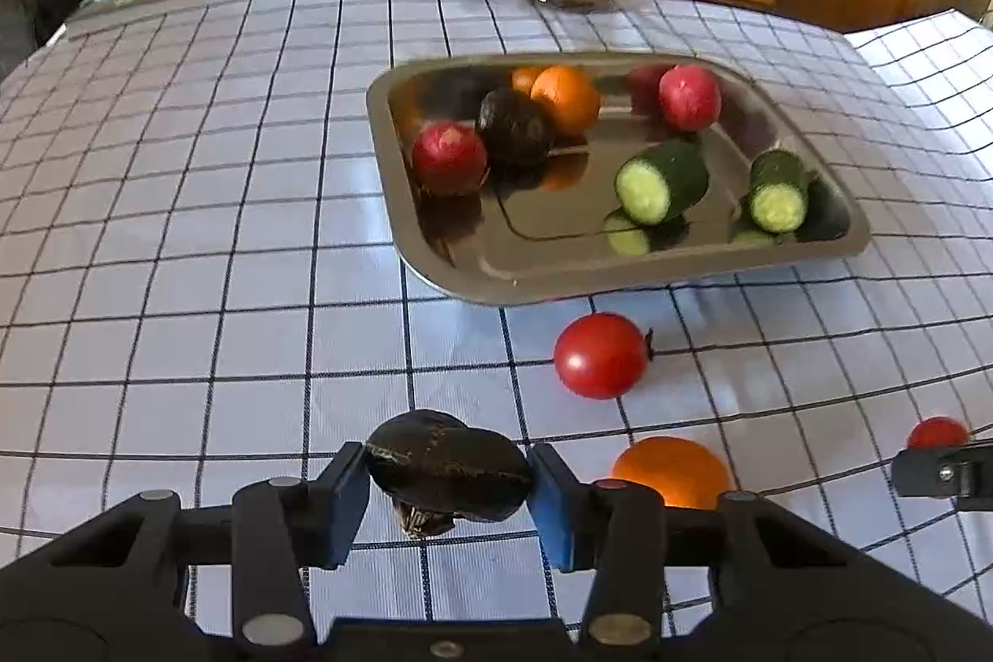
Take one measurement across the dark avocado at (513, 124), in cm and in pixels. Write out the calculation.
Real size: about 4.5 cm
Edges: (498, 89), (532, 166)
Size in the image = sqrt((532 - 498)^2 + (166 - 89)^2) = 84 px
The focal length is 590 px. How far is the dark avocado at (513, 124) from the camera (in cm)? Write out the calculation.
Depth = focal length * real size / size in the image = 590 * 4.5 / 84 = 31.6 cm
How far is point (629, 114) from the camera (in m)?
0.351
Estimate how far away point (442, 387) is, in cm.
23.2
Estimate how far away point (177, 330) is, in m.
0.243
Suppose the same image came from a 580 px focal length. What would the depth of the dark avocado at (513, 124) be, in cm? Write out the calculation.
Depth = focal length * real size / size in the image = 580 * 4.5 / 84 = 31.1 cm
